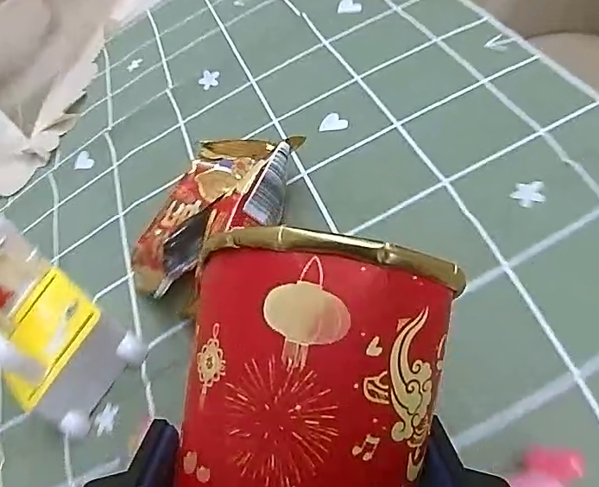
- If you measured from the camera, would the point at (x=371, y=282) or the red-gold wrapper seen at (x=207, y=211) be closer?
- The point at (x=371, y=282)
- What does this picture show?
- A red paper cup with gold festive designs is at the gripper, above a green tablecloth with white grid lines, with a crumpled red and gold wrapper behind it.
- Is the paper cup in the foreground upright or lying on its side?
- Upright
- From the camera's point of view, how much farther is the point at (x=98, y=123) than the point at (x=535, y=439) (centimeters)? Roughly is fine.
- ~22 centimetres
- How far is the point at (x=582, y=256) from where the picture was taken (centimeters)? Roughly is fine.
- ~17 centimetres
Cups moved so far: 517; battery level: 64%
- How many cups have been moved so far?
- So far, 517 cups have been moved.
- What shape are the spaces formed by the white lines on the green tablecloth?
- The white lines form square-like spaces in a grid.
